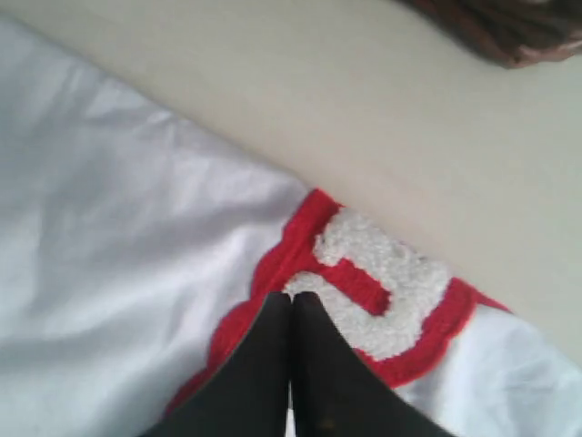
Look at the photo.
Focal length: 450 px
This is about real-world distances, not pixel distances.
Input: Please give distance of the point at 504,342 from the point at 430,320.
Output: 1.3 in
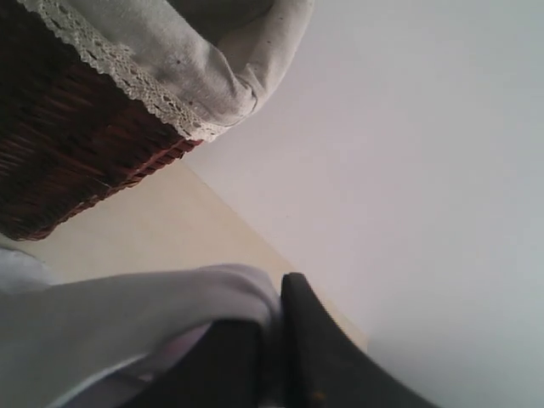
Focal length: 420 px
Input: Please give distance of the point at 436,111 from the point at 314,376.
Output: 19.5 in
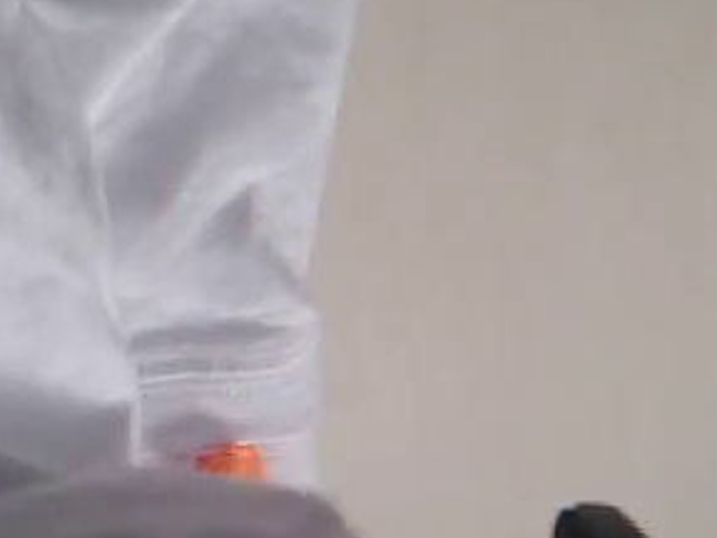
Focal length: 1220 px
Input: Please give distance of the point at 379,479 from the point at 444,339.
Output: 1.7 in
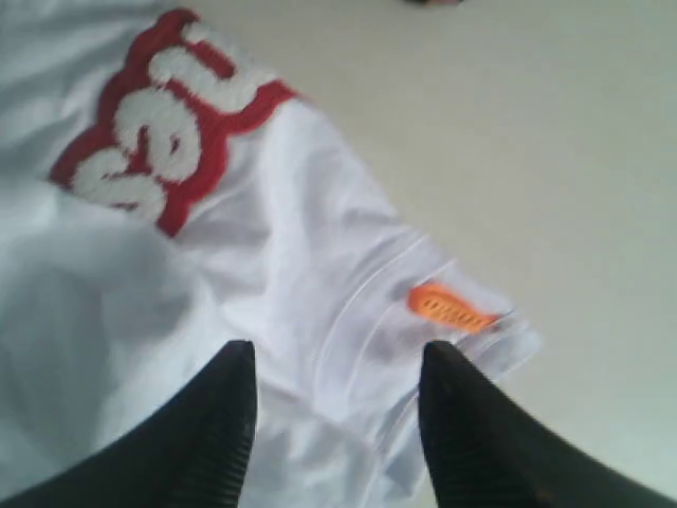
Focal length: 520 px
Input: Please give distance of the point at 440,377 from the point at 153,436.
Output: 2.1 in
